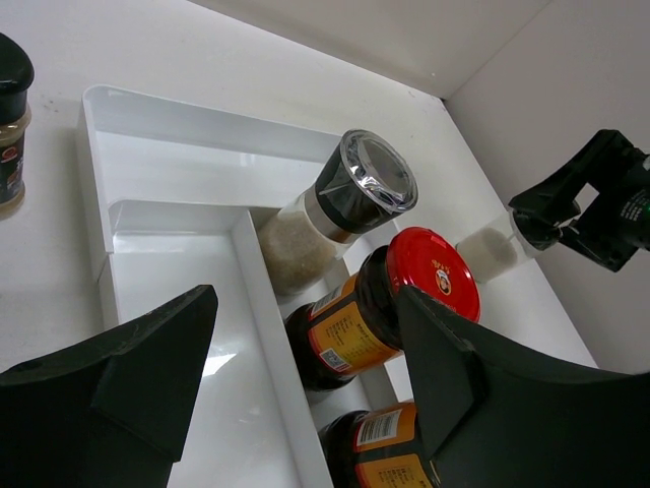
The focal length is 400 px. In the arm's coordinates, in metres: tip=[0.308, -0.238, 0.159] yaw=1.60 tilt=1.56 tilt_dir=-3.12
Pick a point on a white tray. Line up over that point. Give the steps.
White tray: pixel (179, 177)
Where the gripper would land: (180, 397)
Offset right in the image ≈ -0.041 m
Offset up in the image ≈ 0.169 m
Image right, in the arm's axes = (cos(yaw), sin(yaw)) = (cos(1.60), sin(1.60)) = (-0.029, 1.000)
Image up, in the arm's axes = (-sin(yaw), cos(yaw)) = (-1.000, -0.029)
Move = offset right × image right + offset up × image up = -0.041 × (-0.029, 1.000) + 0.169 × (-1.000, -0.029) = (-0.168, -0.046) m
Goal = tip + move = (0.308, -0.238) + (-0.168, -0.046) = (0.140, -0.284) m
Length of the move = √((-0.168)² + (-0.046)²) = 0.174 m
Lined up to begin with (within 0.02 m)? 0.174 ≥ 0.02, so no
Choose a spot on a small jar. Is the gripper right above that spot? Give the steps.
Small jar: pixel (343, 334)
Where the gripper would land: (180, 397)
Offset right in the image ≈ 0.067 m
Offset up in the image ≈ 0.027 m
Image right, in the arm's axes = (cos(yaw), sin(yaw)) = (cos(1.60), sin(1.60)) = (-0.029, 1.000)
Image up, in the arm's axes = (-sin(yaw), cos(yaw)) = (-1.000, -0.029)
Move = offset right × image right + offset up × image up = 0.067 × (-0.029, 1.000) + 0.027 × (-1.000, -0.029) = (-0.029, 0.066) m
Goal = tip + move = (0.308, -0.238) + (-0.029, 0.066) = (0.279, -0.172) m
Length of the move = √((-0.029)² + 0.066²) = 0.072 m
Lined up (within 0.02 m)? 0.072 ≥ 0.02, so no
